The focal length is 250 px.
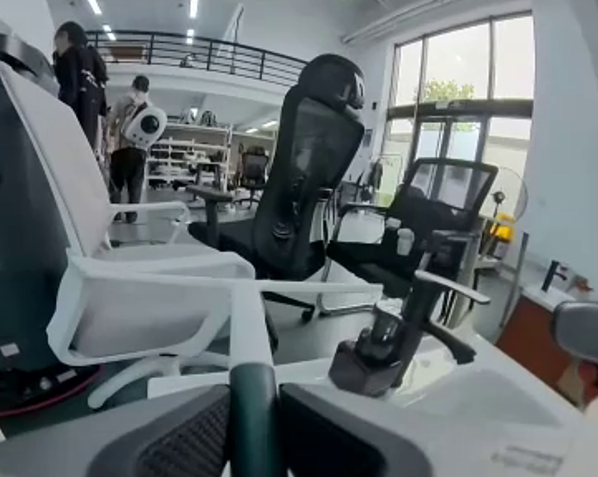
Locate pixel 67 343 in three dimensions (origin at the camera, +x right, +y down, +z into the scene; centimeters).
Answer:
(-40.4, 18.7, 30.0)

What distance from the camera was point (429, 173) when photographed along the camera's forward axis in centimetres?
128.3

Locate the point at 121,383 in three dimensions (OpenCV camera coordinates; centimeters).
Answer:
(-49.7, 42.4, 53.4)

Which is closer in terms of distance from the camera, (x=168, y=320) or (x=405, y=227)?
(x=168, y=320)

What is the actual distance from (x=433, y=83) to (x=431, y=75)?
199 millimetres

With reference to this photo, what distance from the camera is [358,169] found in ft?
18.233

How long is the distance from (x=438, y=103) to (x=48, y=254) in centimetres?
581.7

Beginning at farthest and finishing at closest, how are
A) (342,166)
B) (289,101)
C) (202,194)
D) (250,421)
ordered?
1. (342,166)
2. (202,194)
3. (289,101)
4. (250,421)

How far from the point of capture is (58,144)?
30.2 cm

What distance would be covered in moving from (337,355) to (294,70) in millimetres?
6363

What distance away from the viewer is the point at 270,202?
840 millimetres

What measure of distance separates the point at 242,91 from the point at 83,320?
572.7cm

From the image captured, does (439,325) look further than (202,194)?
No

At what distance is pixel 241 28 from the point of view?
4.584 meters

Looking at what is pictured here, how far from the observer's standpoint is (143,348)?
40.0cm

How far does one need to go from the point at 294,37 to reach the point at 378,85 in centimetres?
217.6

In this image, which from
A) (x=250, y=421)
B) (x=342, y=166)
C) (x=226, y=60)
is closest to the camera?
(x=250, y=421)

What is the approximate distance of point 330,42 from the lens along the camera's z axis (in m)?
5.277

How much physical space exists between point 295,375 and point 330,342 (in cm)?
89.0

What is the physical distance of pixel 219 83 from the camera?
4.673 meters

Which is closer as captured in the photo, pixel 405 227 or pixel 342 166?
pixel 342 166

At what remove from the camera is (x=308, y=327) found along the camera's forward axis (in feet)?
4.029

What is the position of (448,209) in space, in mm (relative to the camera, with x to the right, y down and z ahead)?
(693, -138, 1126)
